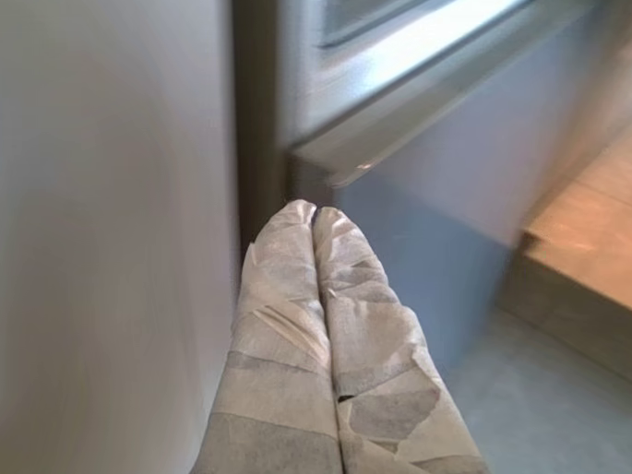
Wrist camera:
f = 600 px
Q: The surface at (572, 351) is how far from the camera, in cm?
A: Depth: 137.1 cm.
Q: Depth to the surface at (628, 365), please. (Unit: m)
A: Around 1.357 m.
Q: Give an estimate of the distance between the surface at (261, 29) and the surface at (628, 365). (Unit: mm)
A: I'd say 1231 mm.
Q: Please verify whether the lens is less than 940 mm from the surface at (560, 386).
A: No
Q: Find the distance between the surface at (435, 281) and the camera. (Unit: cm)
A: That's 83.3 cm.
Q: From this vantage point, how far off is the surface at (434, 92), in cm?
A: Maybe 60.0 cm.
